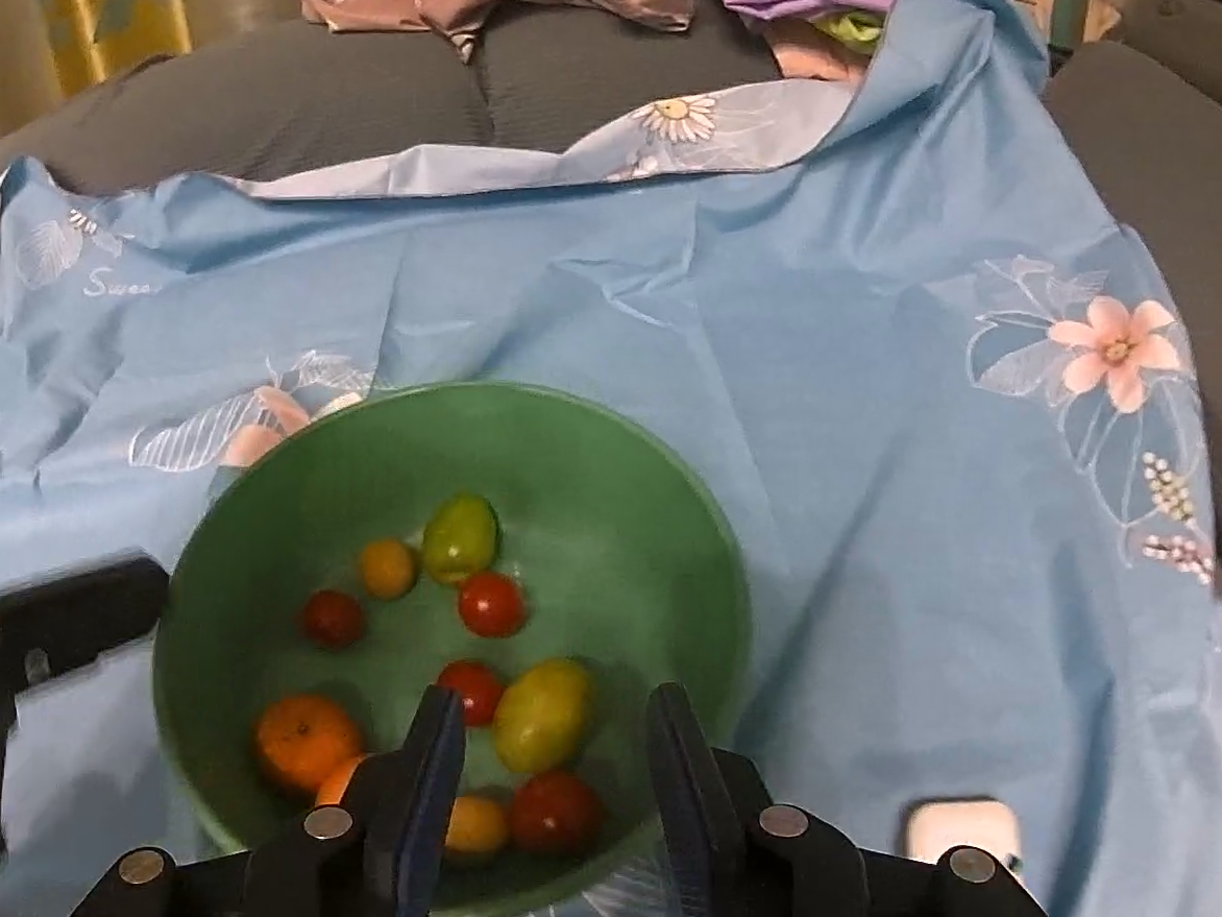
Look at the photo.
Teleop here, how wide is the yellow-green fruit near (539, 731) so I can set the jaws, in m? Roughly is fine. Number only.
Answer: 0.03
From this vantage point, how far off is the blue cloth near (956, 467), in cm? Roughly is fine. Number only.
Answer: 34
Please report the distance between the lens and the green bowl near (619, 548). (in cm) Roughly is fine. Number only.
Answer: 27
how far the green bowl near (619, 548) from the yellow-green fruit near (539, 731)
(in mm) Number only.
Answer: 89
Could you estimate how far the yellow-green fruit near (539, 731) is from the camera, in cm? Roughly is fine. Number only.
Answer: 22
